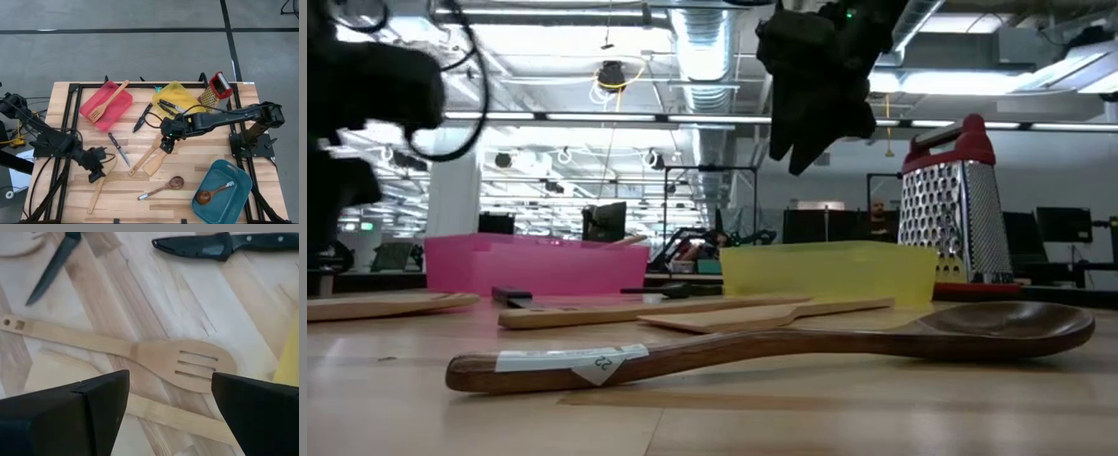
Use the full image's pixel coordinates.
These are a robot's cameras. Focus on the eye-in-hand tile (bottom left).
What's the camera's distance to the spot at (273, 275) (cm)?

Estimated at 24.9 centimetres.

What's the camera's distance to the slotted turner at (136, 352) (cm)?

Estimated at 24.2 centimetres.

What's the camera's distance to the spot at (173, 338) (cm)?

Estimated at 24.8 centimetres.

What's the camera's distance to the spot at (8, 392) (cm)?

Estimated at 25.6 centimetres.

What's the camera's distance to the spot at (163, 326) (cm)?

Estimated at 25.2 centimetres.

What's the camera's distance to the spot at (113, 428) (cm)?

Estimated at 8.5 centimetres.

